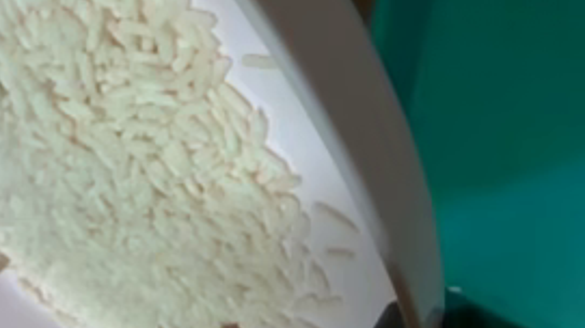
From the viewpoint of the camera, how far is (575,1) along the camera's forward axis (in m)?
0.212

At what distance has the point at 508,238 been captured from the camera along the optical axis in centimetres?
26.8

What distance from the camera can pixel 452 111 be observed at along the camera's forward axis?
10.24 inches

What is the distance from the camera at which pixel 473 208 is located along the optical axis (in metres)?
0.272

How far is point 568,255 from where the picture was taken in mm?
254

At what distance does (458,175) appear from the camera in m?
0.270

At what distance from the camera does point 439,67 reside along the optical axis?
10.07 inches

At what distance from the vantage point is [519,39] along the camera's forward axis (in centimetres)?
23.0

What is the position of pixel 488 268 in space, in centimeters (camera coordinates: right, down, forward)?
(7.9, 4.3, 28.0)

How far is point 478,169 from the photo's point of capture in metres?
0.264
